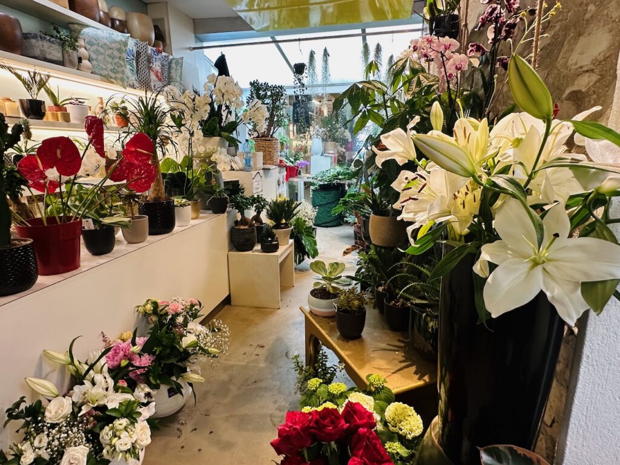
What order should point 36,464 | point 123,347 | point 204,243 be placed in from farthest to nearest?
point 204,243 → point 123,347 → point 36,464

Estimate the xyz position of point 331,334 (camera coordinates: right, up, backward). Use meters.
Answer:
(0.09, -0.44, -1.48)

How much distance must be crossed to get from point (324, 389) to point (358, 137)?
6.21m

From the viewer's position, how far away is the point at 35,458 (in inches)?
42.1

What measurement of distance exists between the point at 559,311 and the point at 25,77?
3.38m

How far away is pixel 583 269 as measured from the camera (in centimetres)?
40

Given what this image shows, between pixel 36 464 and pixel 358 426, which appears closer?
pixel 358 426

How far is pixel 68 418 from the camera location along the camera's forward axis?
1.15m

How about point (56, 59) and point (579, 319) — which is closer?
point (579, 319)

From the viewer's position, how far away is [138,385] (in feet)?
4.67

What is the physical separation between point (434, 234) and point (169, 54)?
428 cm

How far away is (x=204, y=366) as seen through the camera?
2186 mm

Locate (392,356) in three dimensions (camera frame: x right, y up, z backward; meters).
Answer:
(0.31, -0.46, -1.29)

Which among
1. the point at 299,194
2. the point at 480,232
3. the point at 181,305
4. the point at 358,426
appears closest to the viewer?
the point at 480,232

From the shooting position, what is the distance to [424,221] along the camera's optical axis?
545mm

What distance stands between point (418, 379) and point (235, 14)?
15.5 ft

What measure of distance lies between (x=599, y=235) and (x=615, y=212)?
0.23 metres

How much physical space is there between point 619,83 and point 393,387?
973mm

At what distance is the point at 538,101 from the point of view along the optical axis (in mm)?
407

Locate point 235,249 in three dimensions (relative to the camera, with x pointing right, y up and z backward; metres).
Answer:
(-0.62, -0.14, -2.90)

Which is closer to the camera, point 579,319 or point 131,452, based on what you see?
point 579,319

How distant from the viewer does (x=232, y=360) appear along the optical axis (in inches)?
87.9

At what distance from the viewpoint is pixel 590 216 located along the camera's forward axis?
0.51 m
